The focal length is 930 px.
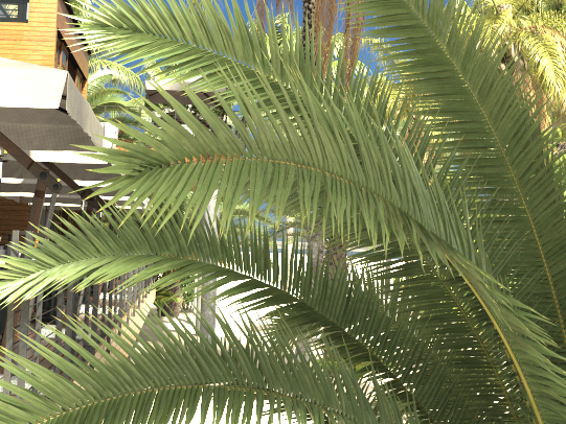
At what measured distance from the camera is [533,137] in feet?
14.5

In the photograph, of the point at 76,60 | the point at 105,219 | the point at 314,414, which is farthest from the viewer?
the point at 105,219

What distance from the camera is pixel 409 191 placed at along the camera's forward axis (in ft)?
8.78

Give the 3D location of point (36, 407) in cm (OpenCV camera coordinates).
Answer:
(-68, 54, 257)

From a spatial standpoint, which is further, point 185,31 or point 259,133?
point 185,31

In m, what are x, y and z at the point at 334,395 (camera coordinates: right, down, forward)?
(0.16, 0.59, 3.05)

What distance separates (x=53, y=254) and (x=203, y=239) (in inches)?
26.1

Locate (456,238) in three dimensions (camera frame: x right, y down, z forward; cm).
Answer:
(52, 8, 290)

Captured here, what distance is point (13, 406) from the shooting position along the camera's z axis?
2536 mm

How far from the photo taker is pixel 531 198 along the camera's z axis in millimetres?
3849

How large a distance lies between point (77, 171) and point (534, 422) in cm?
782

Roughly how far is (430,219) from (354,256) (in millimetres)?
1606

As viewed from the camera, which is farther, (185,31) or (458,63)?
(458,63)

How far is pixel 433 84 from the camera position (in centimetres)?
406

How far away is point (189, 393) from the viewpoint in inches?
106

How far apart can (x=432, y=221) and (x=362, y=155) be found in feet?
1.21

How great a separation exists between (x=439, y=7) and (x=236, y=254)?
4.55ft

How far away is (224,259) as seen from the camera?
3882 millimetres

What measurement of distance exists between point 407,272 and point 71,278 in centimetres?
150

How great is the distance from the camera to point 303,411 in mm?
2857

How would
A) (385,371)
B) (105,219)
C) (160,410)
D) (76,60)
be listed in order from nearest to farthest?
(160,410) → (385,371) → (76,60) → (105,219)

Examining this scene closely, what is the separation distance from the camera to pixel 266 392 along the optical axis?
2.88 meters

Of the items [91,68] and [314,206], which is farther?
[91,68]
